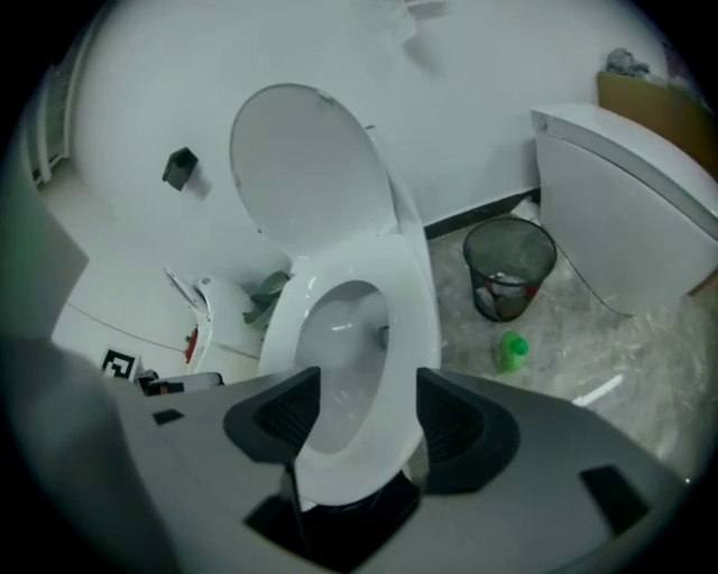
I want to know how far the seat near [408, 302] is from the spot at pixel [390, 258].
A) 6 inches
B) 4 inches
C) 2 inches
Answer: B
Looking at this photo, what's the depth of the spot at pixel [443, 294]?
A) 18 inches
B) 38 inches
C) 26 inches
Answer: C
the spot at pixel [288, 316] vs the seat near [408, 302], which is further away
A) the spot at pixel [288, 316]
B) the seat near [408, 302]
Answer: A
How far back from the spot at pixel [390, 258] is the spot at pixel [330, 275] along the optical axis?
A) 2 inches
B) 6 inches
C) 3 inches
Answer: C
Say whether the spot at pixel [248, 334] is located less than 21 inches from the camera that shot this.
A) Yes
B) No
Answer: B
So is the spot at pixel [247, 334] further from the camera than 10 inches, would you say?
A) Yes
B) No
Answer: A
What depth would a depth sensor at the camera report for the spot at pixel [495, 351]?
A) 27 inches
B) 18 inches
C) 60 inches
D) 40 inches
Answer: B
